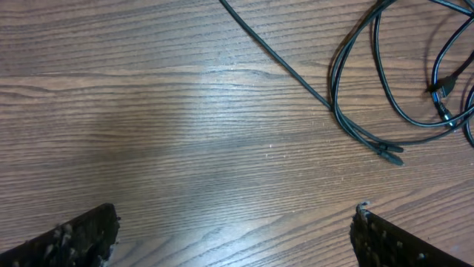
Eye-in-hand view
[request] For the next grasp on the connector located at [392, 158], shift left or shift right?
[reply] Right
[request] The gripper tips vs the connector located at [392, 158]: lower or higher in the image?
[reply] Lower
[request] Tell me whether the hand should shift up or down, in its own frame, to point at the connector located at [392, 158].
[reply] Down
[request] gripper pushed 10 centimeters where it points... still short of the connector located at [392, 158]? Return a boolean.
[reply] True
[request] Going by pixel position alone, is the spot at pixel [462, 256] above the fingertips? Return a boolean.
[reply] False
